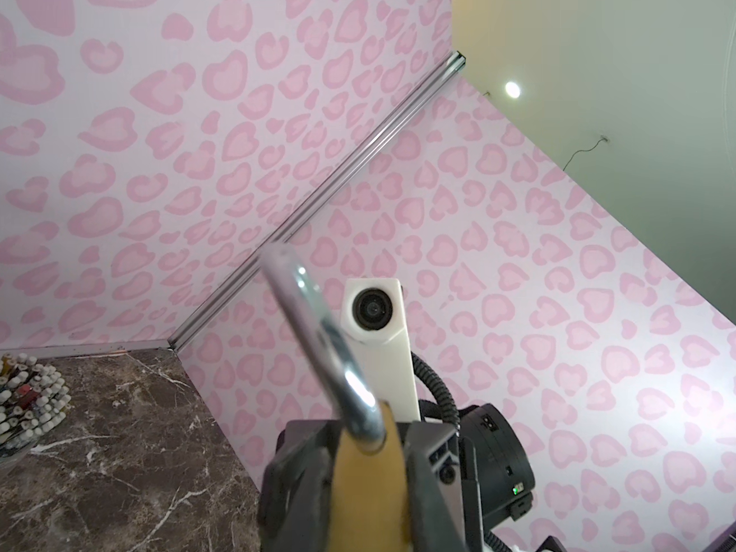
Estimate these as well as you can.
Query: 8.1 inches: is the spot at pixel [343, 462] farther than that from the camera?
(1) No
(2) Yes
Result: (1) No
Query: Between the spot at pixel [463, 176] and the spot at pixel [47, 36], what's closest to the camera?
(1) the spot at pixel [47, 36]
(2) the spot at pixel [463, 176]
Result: (1) the spot at pixel [47, 36]
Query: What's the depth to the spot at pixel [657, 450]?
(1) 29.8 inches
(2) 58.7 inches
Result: (1) 29.8 inches
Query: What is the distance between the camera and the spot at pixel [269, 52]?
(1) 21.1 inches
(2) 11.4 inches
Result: (1) 21.1 inches
